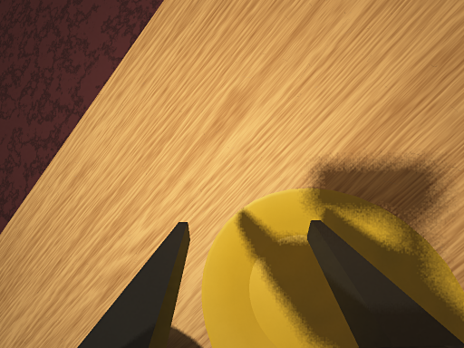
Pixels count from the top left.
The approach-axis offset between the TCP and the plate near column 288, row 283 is 23mm.
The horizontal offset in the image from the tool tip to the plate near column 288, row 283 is 37mm right.
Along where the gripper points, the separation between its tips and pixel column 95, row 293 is 64mm.
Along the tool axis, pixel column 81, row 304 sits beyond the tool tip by 62mm.
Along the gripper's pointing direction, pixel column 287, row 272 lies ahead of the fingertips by 27mm.
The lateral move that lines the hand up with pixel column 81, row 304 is 186mm left.
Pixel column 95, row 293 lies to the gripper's left.
